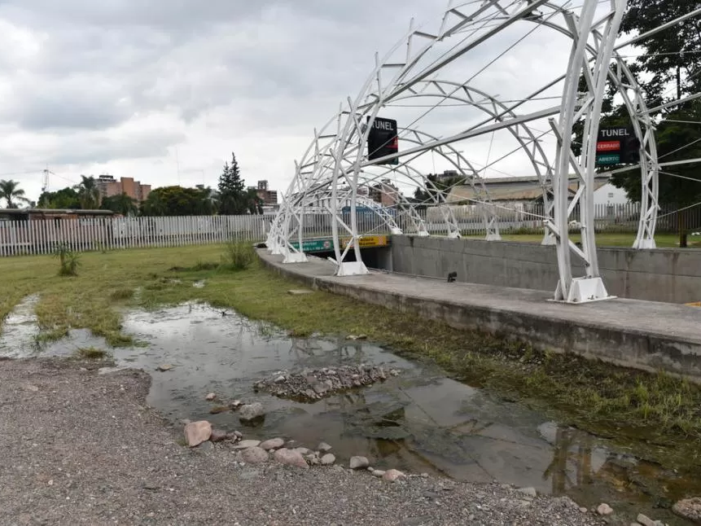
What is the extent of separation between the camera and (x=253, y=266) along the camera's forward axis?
1909 cm

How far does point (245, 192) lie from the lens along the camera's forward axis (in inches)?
2529

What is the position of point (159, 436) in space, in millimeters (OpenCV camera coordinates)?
(-1669, 1516, 4577)

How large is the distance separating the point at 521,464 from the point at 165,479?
8.72ft

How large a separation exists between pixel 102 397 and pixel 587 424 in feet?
15.9

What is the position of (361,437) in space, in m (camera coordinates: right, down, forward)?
(0.09, 1.54, 4.64)

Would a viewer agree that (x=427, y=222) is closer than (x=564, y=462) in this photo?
No

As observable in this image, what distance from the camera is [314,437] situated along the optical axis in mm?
4660

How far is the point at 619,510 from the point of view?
11.0 ft

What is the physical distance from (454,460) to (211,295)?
9.36 m

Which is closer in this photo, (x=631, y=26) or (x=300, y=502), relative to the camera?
(x=300, y=502)

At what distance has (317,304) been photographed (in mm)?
10812

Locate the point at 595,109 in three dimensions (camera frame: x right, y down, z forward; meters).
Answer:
(3.59, -2.25, 7.69)

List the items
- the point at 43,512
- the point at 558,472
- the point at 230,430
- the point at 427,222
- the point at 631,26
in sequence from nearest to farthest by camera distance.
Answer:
the point at 43,512
the point at 558,472
the point at 230,430
the point at 631,26
the point at 427,222

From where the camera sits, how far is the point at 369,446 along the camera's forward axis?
4457 mm

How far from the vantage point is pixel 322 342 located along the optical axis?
794 cm

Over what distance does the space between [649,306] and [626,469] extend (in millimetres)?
4003

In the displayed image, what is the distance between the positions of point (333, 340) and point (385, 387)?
2.21 metres

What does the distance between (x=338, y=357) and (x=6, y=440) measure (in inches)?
153

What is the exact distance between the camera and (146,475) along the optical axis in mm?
3786

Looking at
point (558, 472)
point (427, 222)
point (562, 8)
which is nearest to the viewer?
point (558, 472)

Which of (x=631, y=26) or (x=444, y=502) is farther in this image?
(x=631, y=26)

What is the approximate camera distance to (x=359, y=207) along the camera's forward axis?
3322 cm
